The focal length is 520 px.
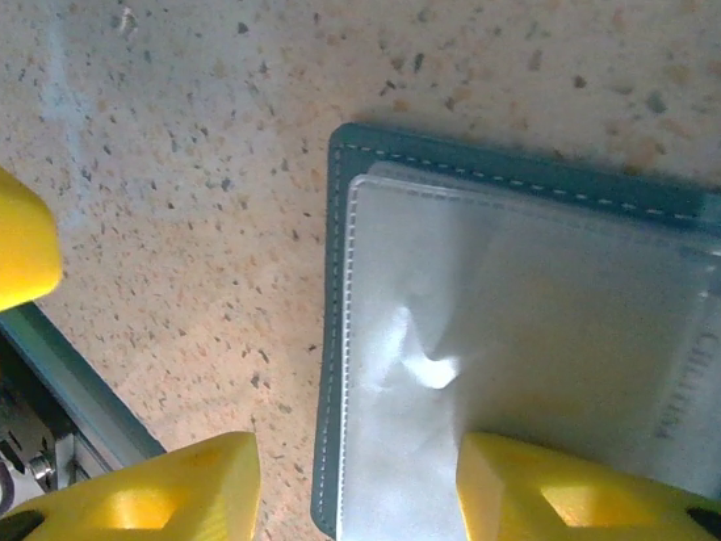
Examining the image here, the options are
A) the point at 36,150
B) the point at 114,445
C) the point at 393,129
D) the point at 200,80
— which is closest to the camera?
the point at 393,129

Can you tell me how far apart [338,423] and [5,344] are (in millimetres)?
230

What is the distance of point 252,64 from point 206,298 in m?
0.066

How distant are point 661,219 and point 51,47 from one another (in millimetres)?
167

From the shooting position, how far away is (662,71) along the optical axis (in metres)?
0.065

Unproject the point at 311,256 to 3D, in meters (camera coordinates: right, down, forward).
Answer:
(-0.011, -0.003, 0.113)

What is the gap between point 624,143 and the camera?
70 millimetres

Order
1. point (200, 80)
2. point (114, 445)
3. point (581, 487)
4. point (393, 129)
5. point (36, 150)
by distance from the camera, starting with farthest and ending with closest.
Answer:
point (114, 445), point (36, 150), point (200, 80), point (393, 129), point (581, 487)

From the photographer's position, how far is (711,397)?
69 millimetres

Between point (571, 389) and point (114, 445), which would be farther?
point (114, 445)

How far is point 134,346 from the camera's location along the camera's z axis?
0.178m

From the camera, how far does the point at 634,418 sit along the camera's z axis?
7.5 cm

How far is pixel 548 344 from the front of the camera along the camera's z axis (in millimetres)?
79

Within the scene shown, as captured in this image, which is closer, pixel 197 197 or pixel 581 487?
pixel 581 487

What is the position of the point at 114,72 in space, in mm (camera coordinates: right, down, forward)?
(-66, -53, 135)

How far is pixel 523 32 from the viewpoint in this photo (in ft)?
0.240

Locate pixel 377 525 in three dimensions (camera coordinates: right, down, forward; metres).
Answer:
(0.004, 0.058, 0.116)

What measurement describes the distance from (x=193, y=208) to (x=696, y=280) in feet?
0.363

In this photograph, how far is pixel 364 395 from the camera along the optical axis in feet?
0.339

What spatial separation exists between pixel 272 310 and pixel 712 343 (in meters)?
0.090

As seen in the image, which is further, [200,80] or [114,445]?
[114,445]

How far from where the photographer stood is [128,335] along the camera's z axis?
0.586 ft
